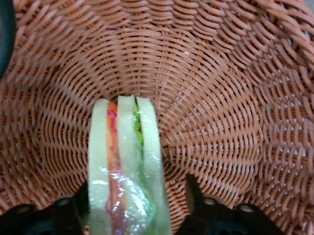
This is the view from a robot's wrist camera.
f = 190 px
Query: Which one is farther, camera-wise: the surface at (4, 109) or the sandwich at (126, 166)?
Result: the surface at (4, 109)
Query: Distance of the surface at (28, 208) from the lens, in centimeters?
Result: 10.4 centimeters
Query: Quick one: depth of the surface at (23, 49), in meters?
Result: 0.147 meters
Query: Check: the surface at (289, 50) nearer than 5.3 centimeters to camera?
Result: no
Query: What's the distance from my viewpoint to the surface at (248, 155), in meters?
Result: 0.177 meters
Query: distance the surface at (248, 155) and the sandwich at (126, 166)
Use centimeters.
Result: 11.7 centimeters
